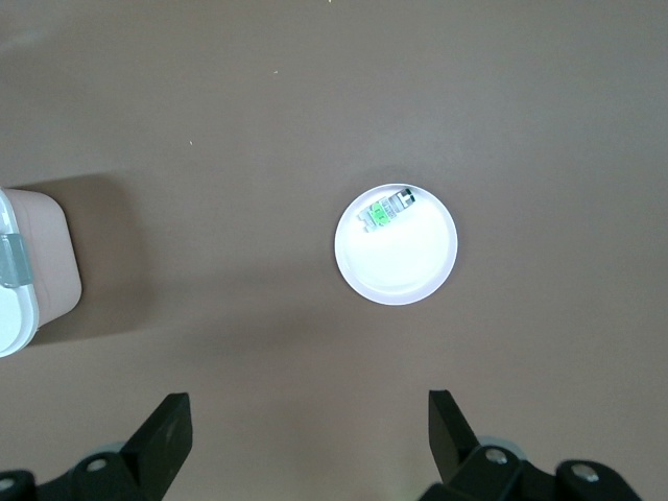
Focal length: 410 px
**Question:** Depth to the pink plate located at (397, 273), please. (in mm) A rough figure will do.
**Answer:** 629 mm.

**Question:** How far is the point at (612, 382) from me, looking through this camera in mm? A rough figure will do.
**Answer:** 643 mm.

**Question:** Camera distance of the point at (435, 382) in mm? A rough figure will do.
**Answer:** 654 mm.

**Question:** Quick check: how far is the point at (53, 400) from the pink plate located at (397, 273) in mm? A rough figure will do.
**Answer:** 619 mm.

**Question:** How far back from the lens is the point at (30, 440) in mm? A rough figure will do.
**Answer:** 694 mm.

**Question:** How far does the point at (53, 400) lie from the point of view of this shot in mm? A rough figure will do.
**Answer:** 682 mm.

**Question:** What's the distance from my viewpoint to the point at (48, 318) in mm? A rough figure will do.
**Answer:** 568 mm.

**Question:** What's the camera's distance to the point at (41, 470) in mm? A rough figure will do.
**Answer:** 700 mm.

